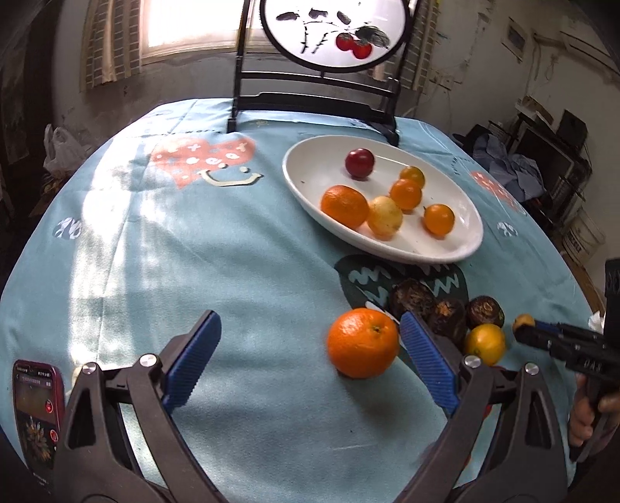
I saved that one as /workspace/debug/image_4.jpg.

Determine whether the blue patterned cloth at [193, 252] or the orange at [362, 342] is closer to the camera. The orange.
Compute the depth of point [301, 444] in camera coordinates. ~10.2cm.
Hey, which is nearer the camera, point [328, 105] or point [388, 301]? Point [388, 301].
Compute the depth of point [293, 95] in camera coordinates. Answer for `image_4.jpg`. ~42.6cm.
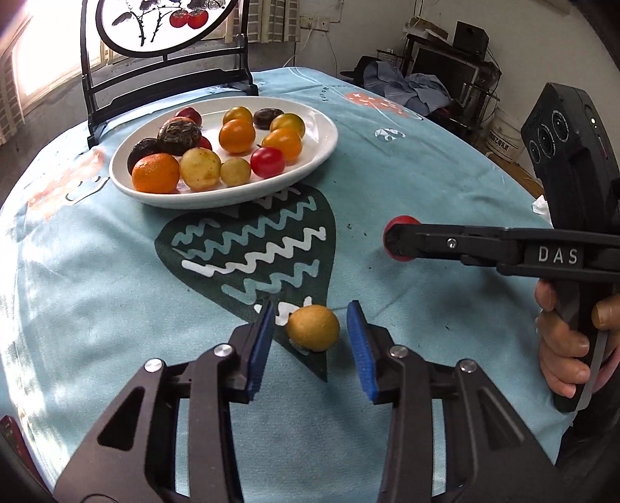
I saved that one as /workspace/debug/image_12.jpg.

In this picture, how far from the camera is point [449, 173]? ~27.1cm.
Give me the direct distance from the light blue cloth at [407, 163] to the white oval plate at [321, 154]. ~14.4cm.
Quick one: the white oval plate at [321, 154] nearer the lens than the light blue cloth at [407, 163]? Yes.
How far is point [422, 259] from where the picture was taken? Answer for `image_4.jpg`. ~17.6cm.
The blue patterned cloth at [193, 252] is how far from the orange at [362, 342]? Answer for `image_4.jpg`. ~14.9cm.
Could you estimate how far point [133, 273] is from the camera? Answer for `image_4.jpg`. ~15.6cm.
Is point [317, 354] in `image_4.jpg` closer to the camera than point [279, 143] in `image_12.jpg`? Yes.
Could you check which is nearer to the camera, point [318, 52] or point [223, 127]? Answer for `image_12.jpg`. Point [223, 127].
